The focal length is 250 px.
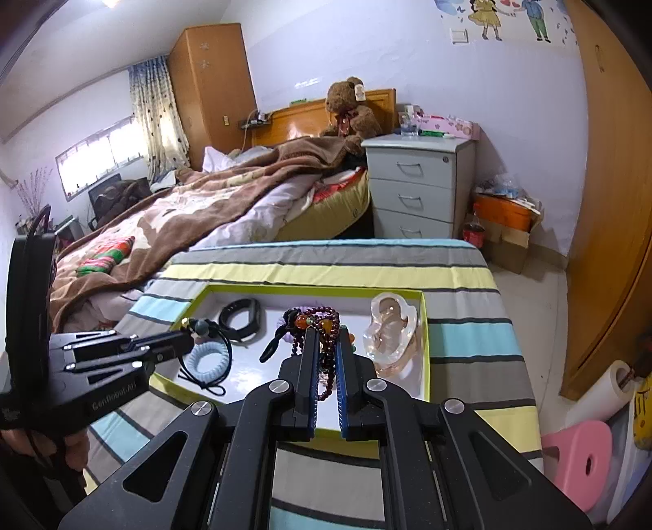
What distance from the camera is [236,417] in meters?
0.067

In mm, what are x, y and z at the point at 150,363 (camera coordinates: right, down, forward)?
(-120, 61, 135)

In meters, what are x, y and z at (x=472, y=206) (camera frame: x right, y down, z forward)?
(0.703, -0.321, 1.008)

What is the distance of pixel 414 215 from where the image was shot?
38.68 inches

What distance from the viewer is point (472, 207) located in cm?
100.3

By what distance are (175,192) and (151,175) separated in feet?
3.050

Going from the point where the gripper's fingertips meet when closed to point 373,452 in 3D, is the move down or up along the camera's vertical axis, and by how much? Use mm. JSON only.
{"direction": "down", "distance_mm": 102}

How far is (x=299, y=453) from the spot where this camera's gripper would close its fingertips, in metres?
0.116

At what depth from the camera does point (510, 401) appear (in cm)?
15.5

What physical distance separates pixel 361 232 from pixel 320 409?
3.559 feet

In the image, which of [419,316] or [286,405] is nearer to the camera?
[286,405]

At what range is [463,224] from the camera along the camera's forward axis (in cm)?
100.2

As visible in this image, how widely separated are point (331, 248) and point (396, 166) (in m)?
0.691

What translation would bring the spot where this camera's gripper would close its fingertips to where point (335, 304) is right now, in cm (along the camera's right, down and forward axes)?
(1.2, -0.2, 15.4)

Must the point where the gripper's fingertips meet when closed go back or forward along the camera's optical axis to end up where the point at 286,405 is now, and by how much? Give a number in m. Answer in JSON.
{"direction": "back", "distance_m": 0.057}

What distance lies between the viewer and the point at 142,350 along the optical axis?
0.136 metres

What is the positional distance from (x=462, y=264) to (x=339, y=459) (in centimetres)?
29.2

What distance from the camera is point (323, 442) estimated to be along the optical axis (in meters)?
0.170

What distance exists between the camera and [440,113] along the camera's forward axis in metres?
1.019

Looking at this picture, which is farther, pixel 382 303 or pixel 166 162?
pixel 166 162

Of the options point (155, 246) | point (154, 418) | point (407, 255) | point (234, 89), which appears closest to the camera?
point (154, 418)

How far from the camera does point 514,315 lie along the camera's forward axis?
78.7 cm

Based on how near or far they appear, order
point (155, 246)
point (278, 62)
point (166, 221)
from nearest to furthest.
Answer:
1. point (155, 246)
2. point (166, 221)
3. point (278, 62)

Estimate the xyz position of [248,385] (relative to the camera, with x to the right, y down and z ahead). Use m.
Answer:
(-0.075, 0.109, 0.222)

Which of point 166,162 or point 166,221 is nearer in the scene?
point 166,221

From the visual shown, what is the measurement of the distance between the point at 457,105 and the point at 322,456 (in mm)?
1433

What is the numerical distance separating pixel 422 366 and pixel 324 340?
0.121m
